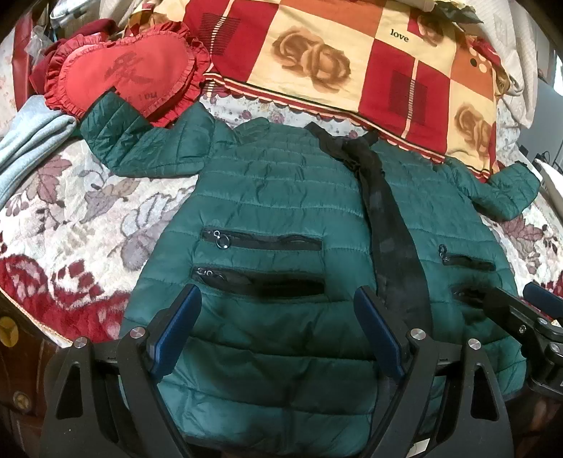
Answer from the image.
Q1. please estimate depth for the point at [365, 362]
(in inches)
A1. Roughly 5.1 in

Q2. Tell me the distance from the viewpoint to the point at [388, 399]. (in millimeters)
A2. Roughly 112 mm

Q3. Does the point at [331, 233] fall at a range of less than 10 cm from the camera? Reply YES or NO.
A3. NO

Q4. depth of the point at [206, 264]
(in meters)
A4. Roughly 0.183 m

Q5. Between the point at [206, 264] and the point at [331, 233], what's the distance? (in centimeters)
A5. Roughly 11.7 cm

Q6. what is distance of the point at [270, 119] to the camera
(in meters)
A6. Roughly 0.479 m

